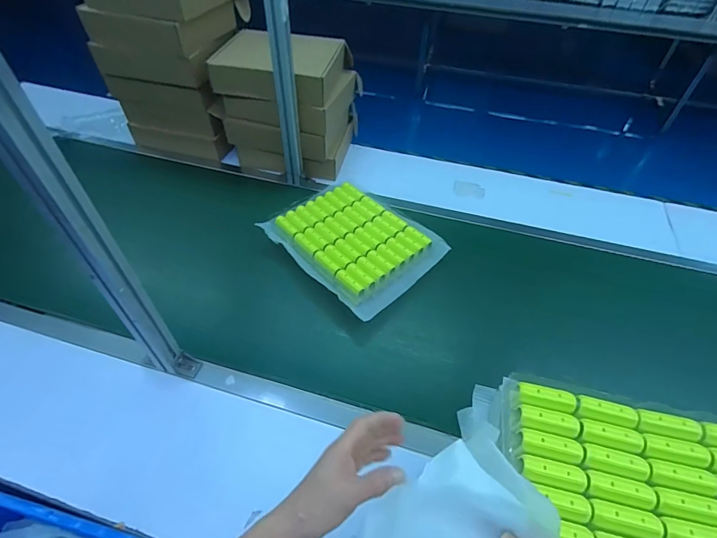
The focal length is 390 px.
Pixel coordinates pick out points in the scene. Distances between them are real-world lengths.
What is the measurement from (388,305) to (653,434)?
20.24 inches

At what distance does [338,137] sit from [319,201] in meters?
0.31

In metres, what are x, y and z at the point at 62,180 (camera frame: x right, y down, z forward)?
(-0.354, -0.106, 0.467)

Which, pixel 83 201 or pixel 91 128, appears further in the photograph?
pixel 91 128

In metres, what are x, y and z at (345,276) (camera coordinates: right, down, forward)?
(-0.029, 0.018, 0.884)

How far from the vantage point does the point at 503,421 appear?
545mm

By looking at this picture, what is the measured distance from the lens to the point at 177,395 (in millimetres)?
836

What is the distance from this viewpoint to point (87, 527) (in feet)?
2.03

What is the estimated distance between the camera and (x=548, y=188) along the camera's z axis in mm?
1253

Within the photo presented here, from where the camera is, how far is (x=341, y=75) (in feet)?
3.86

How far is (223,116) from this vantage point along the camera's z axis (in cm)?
116.4

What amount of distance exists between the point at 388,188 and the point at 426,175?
12.6 centimetres

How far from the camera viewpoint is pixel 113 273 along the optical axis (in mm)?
574

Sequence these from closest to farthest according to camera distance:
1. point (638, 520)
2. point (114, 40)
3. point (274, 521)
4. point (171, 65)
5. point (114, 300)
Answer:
point (274, 521), point (638, 520), point (114, 300), point (114, 40), point (171, 65)

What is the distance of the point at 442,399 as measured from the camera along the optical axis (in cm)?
81.3

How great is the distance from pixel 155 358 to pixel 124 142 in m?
1.05

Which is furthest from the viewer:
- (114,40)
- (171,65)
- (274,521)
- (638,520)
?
(171,65)

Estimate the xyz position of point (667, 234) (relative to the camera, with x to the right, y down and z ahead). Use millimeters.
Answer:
(933, -102, 1174)

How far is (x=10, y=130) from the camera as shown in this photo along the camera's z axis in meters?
0.40

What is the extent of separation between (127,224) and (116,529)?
515mm

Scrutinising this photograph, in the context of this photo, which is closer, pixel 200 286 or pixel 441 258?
pixel 200 286

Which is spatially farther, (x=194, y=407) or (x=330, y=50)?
(x=330, y=50)

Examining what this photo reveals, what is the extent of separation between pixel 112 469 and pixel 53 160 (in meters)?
0.63
